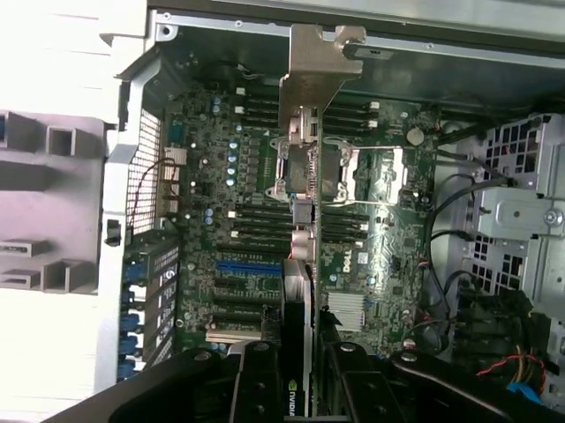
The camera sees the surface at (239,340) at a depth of 395 mm.
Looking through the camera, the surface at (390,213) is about 403 mm away.
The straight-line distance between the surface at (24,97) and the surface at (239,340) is 378 mm.
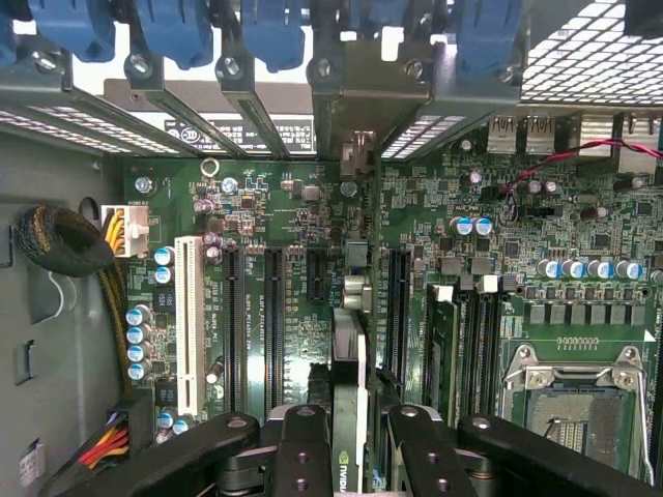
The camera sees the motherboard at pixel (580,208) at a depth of 204 mm.
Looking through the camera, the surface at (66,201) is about 166 mm away.
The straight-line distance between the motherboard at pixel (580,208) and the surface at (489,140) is 64 mm.
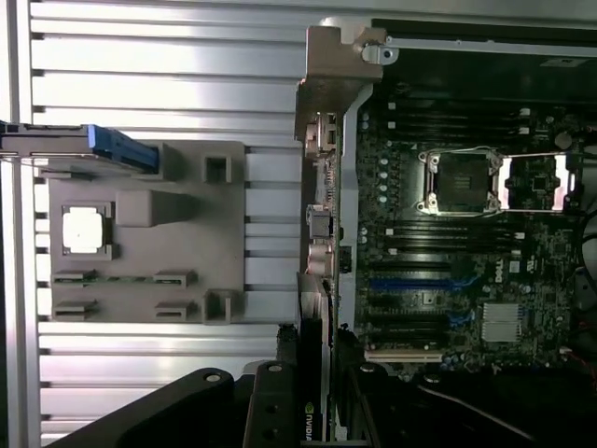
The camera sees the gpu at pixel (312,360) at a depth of 133 mm.
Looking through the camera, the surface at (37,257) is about 418 mm away.
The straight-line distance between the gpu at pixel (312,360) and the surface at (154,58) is 404 mm.
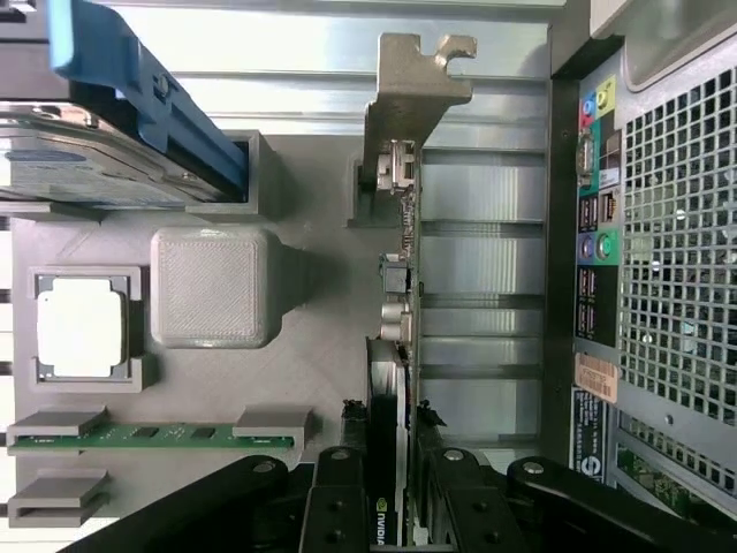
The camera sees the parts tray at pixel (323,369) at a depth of 246 mm.
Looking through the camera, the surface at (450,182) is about 250 mm away.
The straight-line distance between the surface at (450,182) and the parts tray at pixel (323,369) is 124 mm.
